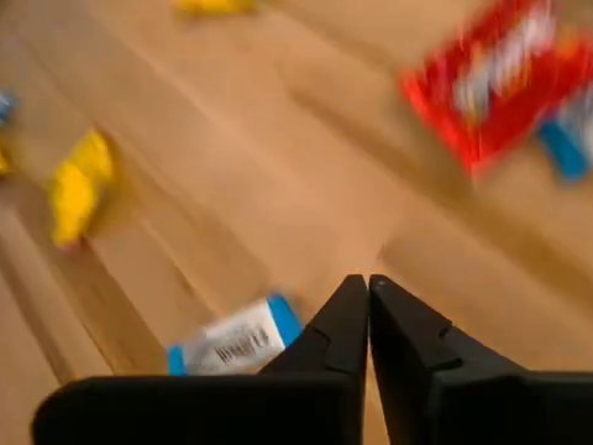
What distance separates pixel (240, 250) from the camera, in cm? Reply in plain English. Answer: 25.6 cm from the camera.
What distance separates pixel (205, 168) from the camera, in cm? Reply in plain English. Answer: 28.1 cm from the camera.
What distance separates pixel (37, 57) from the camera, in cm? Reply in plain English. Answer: 40.4 cm from the camera.
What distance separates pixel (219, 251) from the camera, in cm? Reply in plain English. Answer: 26.3 cm from the camera.
